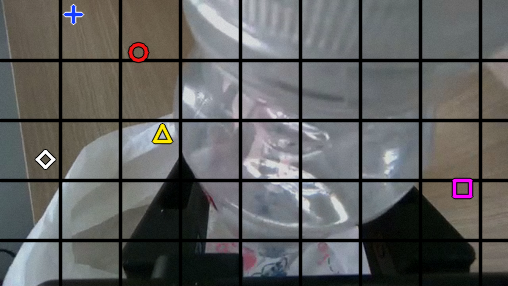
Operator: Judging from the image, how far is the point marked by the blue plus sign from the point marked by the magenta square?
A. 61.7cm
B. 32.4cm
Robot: A. 61.7cm
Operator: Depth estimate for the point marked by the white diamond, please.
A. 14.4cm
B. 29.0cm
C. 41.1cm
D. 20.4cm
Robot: B. 29.0cm
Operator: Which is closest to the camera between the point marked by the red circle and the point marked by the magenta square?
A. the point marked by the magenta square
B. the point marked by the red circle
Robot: A. the point marked by the magenta square
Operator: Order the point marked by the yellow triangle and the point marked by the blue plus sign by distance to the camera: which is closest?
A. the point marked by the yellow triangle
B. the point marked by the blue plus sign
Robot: A. the point marked by the yellow triangle
